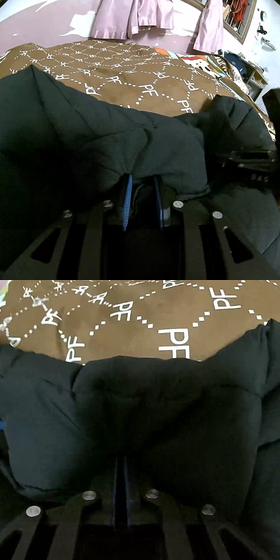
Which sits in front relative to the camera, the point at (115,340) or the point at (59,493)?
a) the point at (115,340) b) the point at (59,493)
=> b
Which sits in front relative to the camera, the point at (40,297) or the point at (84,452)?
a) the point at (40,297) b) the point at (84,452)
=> b
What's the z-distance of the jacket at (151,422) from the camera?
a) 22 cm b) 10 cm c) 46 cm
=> b
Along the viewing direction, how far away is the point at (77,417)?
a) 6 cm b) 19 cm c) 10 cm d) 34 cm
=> c
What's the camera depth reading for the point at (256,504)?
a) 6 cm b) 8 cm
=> b
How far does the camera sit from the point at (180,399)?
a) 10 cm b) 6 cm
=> a
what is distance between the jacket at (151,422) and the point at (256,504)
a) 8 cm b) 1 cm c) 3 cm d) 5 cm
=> a
